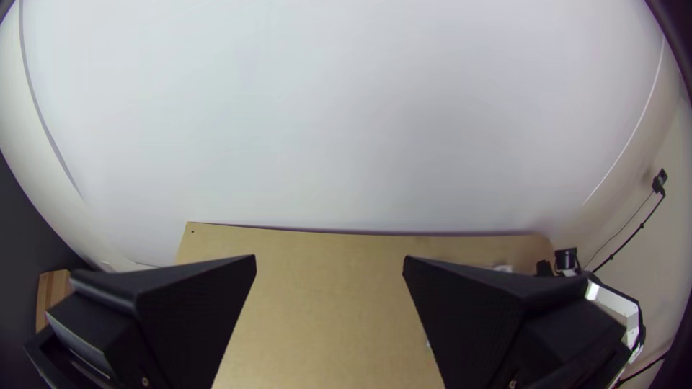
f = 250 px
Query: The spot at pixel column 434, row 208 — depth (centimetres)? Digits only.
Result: 56.4
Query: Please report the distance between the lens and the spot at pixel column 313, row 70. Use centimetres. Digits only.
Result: 30.8
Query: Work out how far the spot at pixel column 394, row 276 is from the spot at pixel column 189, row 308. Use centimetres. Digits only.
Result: 52.8
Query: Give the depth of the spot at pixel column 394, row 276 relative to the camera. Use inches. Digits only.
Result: 20.8
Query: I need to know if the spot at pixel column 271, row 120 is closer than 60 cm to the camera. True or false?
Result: True
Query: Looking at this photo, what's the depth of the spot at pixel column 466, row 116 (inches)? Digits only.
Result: 14.6
